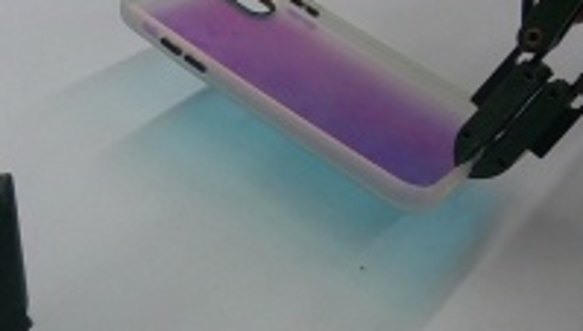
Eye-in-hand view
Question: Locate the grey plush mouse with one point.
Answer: No grey plush mouse visible

